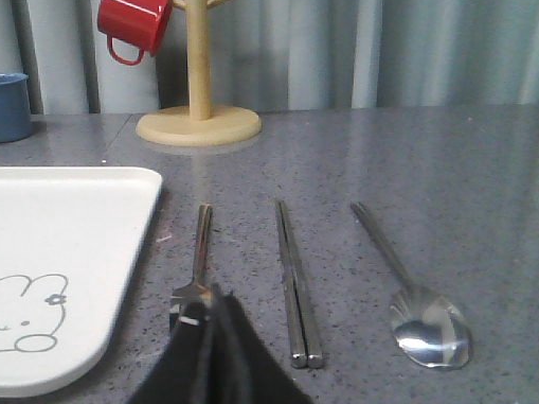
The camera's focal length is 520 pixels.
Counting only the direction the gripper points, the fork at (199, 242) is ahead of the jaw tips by 226 mm.
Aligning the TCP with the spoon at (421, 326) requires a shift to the right.
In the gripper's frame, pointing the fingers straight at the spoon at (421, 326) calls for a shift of 107 mm right and 84 mm down.
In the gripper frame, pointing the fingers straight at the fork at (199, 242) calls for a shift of 8 mm left and 84 mm down.
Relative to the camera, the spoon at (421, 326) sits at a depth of 267 mm.
